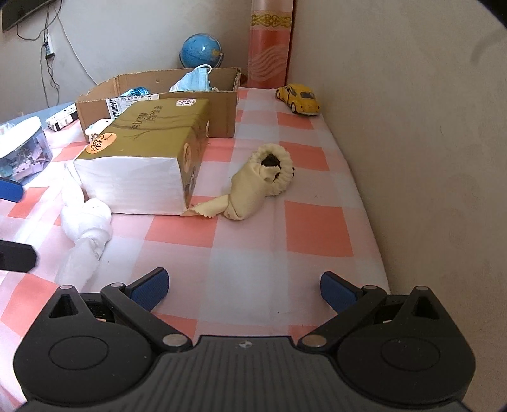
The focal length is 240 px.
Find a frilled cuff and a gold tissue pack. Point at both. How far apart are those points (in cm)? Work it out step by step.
Frilled cuff: pixel (257, 183), depth ≈ 17.7 cm
Gold tissue pack: pixel (148, 152), depth ≈ 15.7 cm
Gap in the image plane ≈ 8.2 cm
Depth gap = 17.7 − 15.7 = 2.0 cm
Total distance = √(gap in the image plane² + depth gap²) = √(8.2² + 2.0²) = 8.4 cm
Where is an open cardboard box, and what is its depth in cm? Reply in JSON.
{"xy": [224, 113], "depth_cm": 26.4}
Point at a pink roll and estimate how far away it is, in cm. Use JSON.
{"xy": [271, 44], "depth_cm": 68.1}
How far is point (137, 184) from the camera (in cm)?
16.8
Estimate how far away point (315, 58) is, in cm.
41.1
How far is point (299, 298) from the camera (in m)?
0.147
